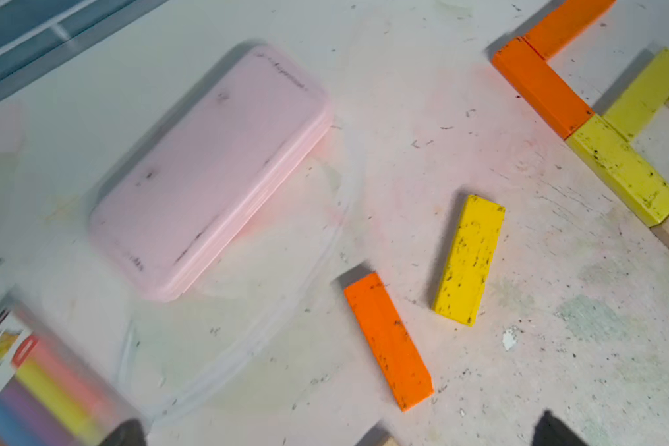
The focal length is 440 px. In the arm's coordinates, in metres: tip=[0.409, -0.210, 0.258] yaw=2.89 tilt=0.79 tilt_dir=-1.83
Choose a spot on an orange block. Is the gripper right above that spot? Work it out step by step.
Orange block: at (380, 323)
Spot straight below the gripper: (337, 356)
Error right in the image ≈ 0.031 m
Error up in the image ≈ 0.020 m
Image right, in the arm's axes = (cos(yaw), sin(yaw)) = (cos(2.89), sin(2.89)) = (-0.969, 0.249)
Image up, in the arm's axes = (-sin(yaw), cos(yaw)) = (-0.249, -0.969)
Move = error right × image right + error up × image up = 0.031 × (-0.969, 0.249) + 0.020 × (-0.249, -0.969) = (-0.035, -0.012) m
New position = tip + move = (0.409, -0.210) + (-0.035, -0.012) = (0.374, -0.222) m
Length of the move = √((-0.035)² + (-0.012)²) = 0.037 m
Lined up (within 0.02 m)? 0.037 ≥ 0.02, so no
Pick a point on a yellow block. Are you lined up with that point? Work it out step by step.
Yellow block: at (459, 296)
Spot straight below the gripper: (337, 356)
Error right in the image ≈ 0.089 m
Error up in the image ≈ 0.038 m
Image right, in the arm's axes = (cos(yaw), sin(yaw)) = (cos(2.89), sin(2.89)) = (-0.969, 0.249)
Image up, in the arm's axes = (-sin(yaw), cos(yaw)) = (-0.249, -0.969)
Move = error right × image right + error up × image up = 0.089 × (-0.969, 0.249) + 0.038 × (-0.249, -0.969) = (-0.096, -0.015) m
New position = tip + move = (0.409, -0.210) + (-0.096, -0.015) = (0.313, -0.225) m
Length of the move = √((-0.096)² + (-0.015)²) = 0.097 m
Lined up (within 0.02 m)? 0.097 ≥ 0.02, so no
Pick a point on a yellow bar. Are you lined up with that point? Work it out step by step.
Yellow bar: at (666, 73)
Spot straight below the gripper: (337, 356)
Error right in the image ≈ 0.274 m
Error up in the image ≈ 0.206 m
Image right, in the arm's axes = (cos(yaw), sin(yaw)) = (cos(2.89), sin(2.89)) = (-0.969, 0.249)
Image up, in the arm's axes = (-sin(yaw), cos(yaw)) = (-0.249, -0.969)
Move = error right × image right + error up × image up = 0.274 × (-0.969, 0.249) + 0.206 × (-0.249, -0.969) = (-0.317, -0.131) m
New position = tip + move = (0.409, -0.210) + (-0.317, -0.131) = (0.092, -0.341) m
Length of the move = √((-0.317)² + (-0.131)²) = 0.343 m
Lined up (within 0.02 m)? 0.343 ≥ 0.02, so no
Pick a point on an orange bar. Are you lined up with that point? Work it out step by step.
Orange bar: at (591, 2)
Spot straight below the gripper: (337, 356)
Error right in the image ≈ 0.223 m
Error up in the image ≈ 0.270 m
Image right, in the arm's axes = (cos(yaw), sin(yaw)) = (cos(2.89), sin(2.89)) = (-0.969, 0.249)
Image up, in the arm's axes = (-sin(yaw), cos(yaw)) = (-0.249, -0.969)
Move = error right × image right + error up × image up = 0.223 × (-0.969, 0.249) + 0.270 × (-0.249, -0.969) = (-0.283, -0.206) m
New position = tip + move = (0.409, -0.210) + (-0.283, -0.206) = (0.126, -0.416) m
Length of the move = √((-0.283)² + (-0.206)²) = 0.350 m
Lined up (within 0.02 m)? 0.350 ≥ 0.02, so no
